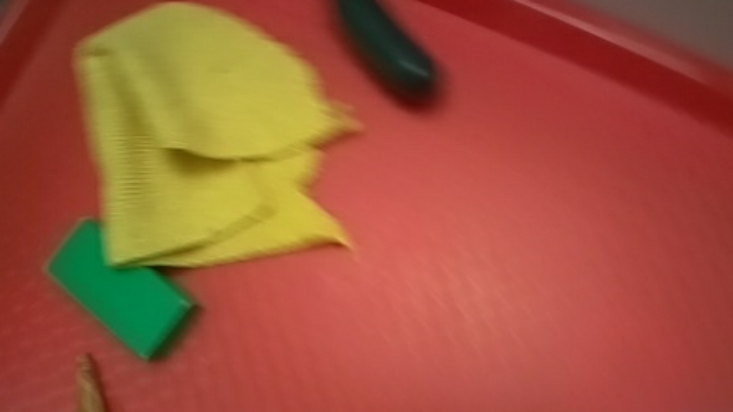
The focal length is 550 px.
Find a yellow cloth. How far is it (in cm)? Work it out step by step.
Pixel: (200, 133)
Edge pixels: (92, 148), (347, 111)
Size in the image = √((347 - 92)² + (148 - 111)²) = 258 px
Actual size ≈ 11.1 cm
Depth = focal length × actual size / size in the image = 550 × 11.1 / 258 = 23.7 cm
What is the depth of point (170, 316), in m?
0.220
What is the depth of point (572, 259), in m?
0.227
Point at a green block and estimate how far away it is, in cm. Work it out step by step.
Pixel: (122, 288)
Edge pixels: (95, 317), (139, 267)
Size in the image = √((139 - 95)² + (317 - 267)²) = 67 px
Actual size ≈ 2.8 cm
Depth = focal length × actual size / size in the image = 550 × 2.8 / 67 = 23.0 cm
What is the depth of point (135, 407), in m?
0.223
